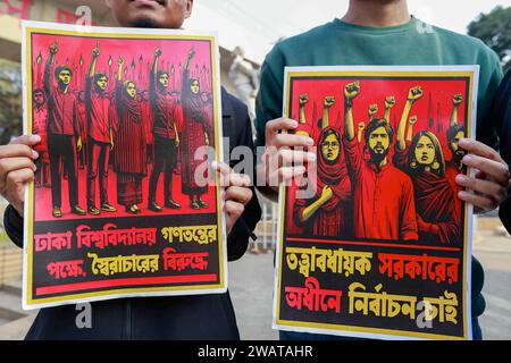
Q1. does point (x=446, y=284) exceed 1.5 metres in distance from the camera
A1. Nope.

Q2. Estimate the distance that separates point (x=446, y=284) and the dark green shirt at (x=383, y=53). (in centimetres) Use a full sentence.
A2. Point (x=446, y=284) and the dark green shirt at (x=383, y=53) sit about 41.1 centimetres from each other.

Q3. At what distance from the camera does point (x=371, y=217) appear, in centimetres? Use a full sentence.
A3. The camera is separated from point (x=371, y=217) by 84.3 centimetres.

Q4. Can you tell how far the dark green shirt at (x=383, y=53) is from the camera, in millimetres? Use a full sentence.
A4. The dark green shirt at (x=383, y=53) is at a depth of 899 millimetres.

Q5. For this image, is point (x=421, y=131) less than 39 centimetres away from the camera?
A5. Nope.

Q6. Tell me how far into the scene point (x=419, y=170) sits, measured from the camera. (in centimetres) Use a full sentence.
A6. In this image, the depth of point (x=419, y=170) is roughly 83.5 centimetres.

